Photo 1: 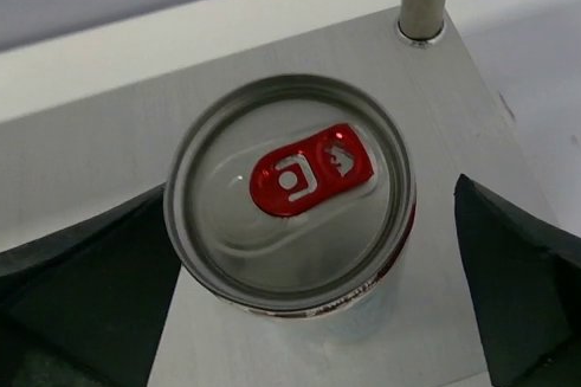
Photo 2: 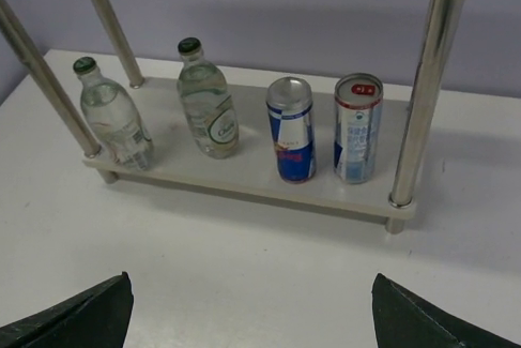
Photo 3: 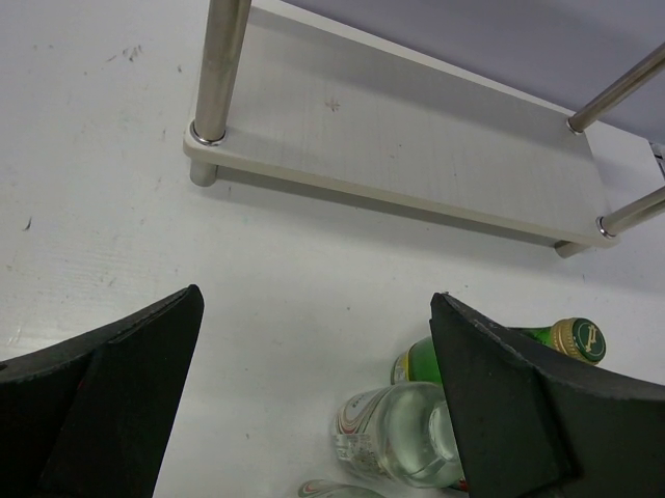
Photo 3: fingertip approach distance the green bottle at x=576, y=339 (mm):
26
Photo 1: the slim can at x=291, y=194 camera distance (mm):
94
